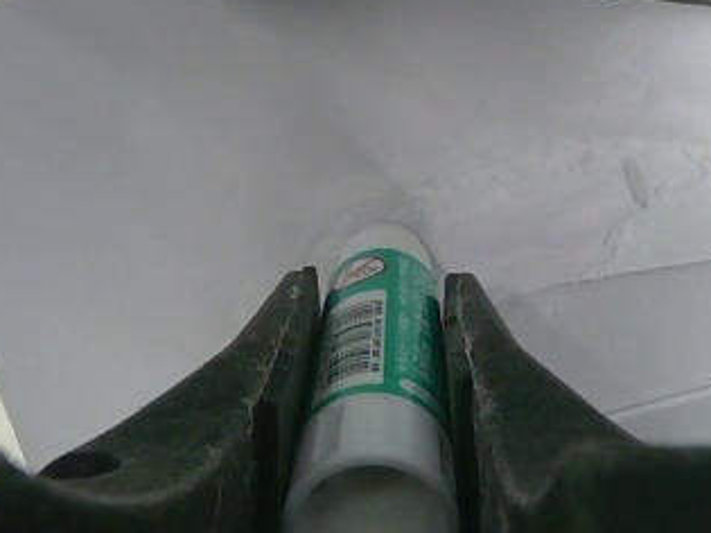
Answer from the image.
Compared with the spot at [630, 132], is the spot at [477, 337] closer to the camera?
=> yes
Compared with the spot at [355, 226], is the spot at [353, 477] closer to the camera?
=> yes
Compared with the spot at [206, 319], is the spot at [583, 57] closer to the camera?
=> yes
